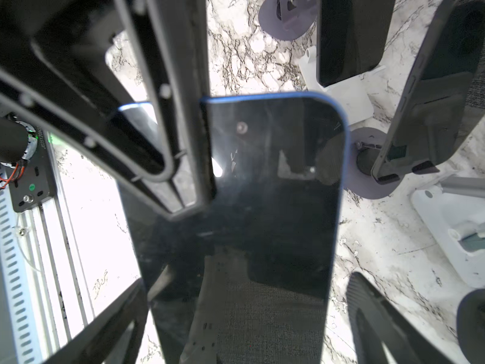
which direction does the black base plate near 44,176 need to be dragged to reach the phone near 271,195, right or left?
right

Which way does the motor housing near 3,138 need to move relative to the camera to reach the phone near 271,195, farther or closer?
closer

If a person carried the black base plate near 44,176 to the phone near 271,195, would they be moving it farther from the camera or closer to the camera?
closer

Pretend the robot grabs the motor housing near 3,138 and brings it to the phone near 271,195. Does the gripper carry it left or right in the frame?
right

